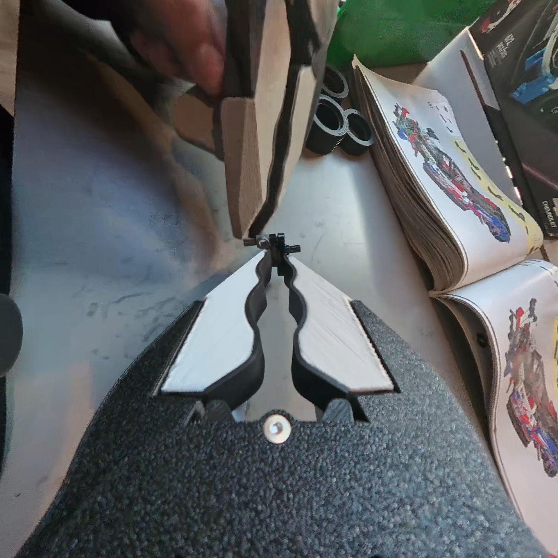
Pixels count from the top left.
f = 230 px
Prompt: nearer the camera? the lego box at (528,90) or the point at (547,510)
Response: The point at (547,510)

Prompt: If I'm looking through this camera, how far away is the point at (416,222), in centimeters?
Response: 22.3 cm

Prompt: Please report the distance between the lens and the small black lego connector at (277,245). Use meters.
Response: 0.145 m

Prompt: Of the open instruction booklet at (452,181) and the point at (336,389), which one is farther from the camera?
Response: The open instruction booklet at (452,181)

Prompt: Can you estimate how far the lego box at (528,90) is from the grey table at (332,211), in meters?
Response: 0.505 m

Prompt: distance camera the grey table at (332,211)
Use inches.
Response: 8.1 in

